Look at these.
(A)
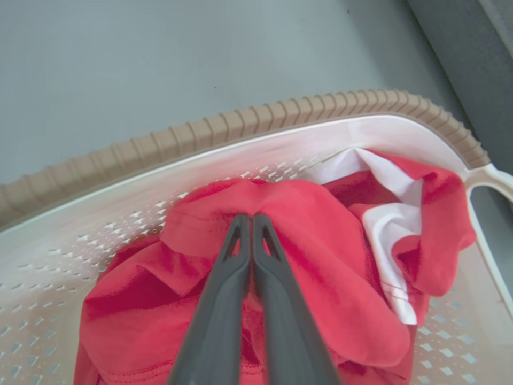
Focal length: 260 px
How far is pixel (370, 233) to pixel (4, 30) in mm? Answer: 344 mm.
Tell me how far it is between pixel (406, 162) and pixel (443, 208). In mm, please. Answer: 26 mm.
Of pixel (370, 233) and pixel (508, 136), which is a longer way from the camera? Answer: Pixel (508, 136).
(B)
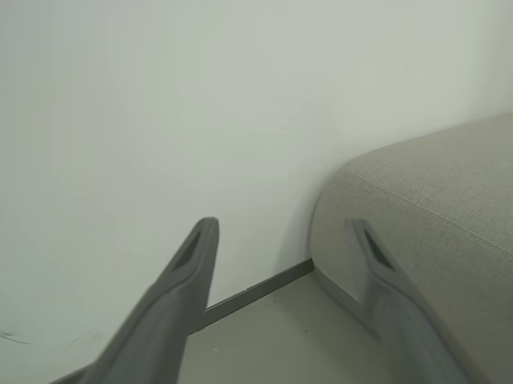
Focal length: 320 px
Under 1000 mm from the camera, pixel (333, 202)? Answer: Yep.
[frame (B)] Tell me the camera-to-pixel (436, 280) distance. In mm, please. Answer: 426 mm.
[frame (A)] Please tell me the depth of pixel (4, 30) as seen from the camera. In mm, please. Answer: 222 mm.
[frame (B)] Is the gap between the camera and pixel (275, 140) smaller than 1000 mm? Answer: Yep.
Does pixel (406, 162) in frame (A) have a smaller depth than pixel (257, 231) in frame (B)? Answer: Yep.
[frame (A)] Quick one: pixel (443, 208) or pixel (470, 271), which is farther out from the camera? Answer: Pixel (470, 271).
